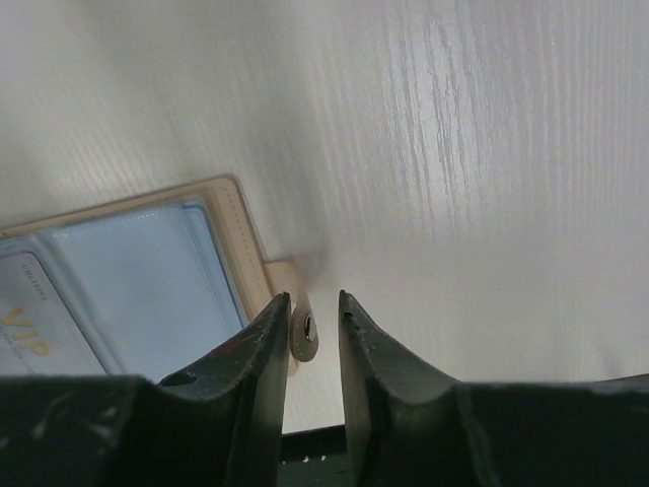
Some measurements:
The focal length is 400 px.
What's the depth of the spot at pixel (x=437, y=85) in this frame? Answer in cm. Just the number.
14.3
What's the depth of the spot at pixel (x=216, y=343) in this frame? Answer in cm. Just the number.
19.4
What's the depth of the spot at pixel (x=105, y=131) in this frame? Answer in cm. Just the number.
15.1
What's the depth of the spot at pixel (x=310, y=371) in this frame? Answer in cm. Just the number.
20.1
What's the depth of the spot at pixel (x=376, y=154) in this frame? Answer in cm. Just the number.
15.4
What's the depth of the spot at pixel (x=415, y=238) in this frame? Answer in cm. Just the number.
16.9
